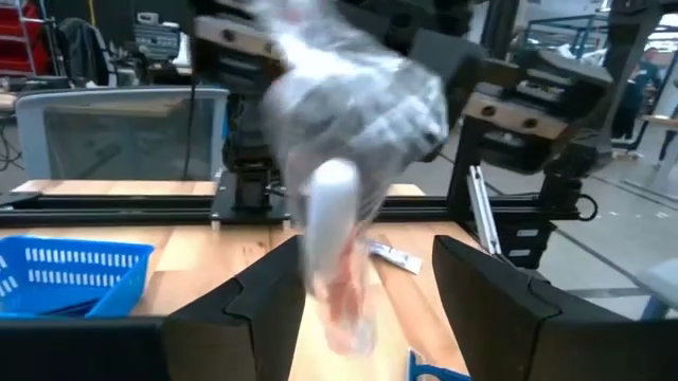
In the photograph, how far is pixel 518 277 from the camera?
7.4 centimetres

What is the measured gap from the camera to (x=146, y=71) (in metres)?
2.433

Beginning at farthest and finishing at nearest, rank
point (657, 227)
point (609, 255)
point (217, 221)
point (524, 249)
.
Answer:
point (657, 227) > point (609, 255) > point (524, 249) > point (217, 221)

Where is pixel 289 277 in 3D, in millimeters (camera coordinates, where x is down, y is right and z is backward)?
(20, -13, -83)

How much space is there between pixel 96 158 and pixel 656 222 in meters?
3.508

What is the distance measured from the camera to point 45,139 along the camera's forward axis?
69.0cm

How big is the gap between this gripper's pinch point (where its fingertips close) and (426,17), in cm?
10.6

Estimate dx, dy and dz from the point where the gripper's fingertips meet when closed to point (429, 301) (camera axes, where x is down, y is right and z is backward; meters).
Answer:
(0.111, 0.096, -0.304)

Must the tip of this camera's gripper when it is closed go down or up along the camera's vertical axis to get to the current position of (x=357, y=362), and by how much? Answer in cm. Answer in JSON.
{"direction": "down", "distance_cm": 13.9}

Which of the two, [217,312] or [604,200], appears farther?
[604,200]

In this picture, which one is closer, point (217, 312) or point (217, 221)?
point (217, 312)

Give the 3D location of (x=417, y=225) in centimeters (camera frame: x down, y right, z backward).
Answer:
(5.6, 13.3, -60.0)

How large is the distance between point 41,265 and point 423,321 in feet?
1.376

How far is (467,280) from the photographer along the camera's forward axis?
0.272 feet

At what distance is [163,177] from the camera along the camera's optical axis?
2.850ft

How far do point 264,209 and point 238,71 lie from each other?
0.394m

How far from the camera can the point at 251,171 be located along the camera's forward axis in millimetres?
523

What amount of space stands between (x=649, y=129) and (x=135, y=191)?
440.3 centimetres

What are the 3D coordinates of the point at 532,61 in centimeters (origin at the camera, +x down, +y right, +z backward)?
(-5.8, 8.3, -14.8)

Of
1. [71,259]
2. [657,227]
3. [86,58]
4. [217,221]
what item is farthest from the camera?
[86,58]

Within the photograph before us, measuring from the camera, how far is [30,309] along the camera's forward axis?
0.343m

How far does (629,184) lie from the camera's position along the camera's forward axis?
3.477 m

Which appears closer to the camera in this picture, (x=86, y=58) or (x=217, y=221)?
(x=217, y=221)

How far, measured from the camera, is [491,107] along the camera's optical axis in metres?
0.160

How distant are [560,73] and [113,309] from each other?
37.5 centimetres

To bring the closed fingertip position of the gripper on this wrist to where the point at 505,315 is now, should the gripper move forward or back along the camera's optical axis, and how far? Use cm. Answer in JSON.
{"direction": "back", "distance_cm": 4.2}

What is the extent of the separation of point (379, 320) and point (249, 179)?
0.944 ft
